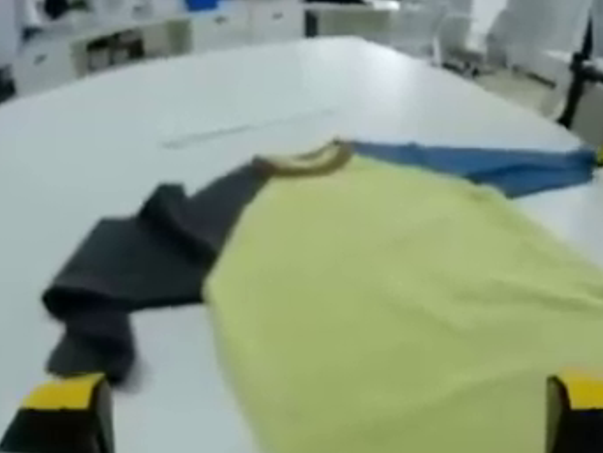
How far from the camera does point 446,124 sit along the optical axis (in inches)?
22.98

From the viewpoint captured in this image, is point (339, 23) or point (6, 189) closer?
point (6, 189)

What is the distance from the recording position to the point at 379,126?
0.563 m

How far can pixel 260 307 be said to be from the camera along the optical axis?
0.954ft

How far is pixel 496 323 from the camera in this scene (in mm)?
269

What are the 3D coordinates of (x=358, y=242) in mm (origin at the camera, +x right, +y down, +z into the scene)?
(54, 15, 350)

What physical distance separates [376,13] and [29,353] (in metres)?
2.787

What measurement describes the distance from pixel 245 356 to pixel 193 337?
0.155ft

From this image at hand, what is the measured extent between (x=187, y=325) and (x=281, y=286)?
0.274ft

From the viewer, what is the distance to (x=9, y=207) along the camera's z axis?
0.407 m

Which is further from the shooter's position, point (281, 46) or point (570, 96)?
point (281, 46)

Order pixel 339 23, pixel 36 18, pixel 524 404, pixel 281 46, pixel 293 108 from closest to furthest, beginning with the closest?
pixel 524 404
pixel 293 108
pixel 281 46
pixel 339 23
pixel 36 18

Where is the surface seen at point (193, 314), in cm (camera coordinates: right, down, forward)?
(-8.8, 7.1, 28.9)

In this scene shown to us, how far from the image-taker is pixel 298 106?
2.023ft

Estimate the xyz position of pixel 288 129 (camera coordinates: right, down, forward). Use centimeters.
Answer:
(-2.1, -14.5, 55.0)

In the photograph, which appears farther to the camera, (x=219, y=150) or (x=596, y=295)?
(x=219, y=150)

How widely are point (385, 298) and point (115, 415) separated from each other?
0.742 ft

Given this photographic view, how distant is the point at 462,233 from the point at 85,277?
36.6 centimetres

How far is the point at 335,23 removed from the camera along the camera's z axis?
242.9 centimetres

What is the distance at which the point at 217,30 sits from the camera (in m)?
2.074

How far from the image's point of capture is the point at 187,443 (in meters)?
0.203

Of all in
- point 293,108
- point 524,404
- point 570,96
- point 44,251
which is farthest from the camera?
point 570,96

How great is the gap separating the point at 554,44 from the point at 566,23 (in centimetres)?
31.4
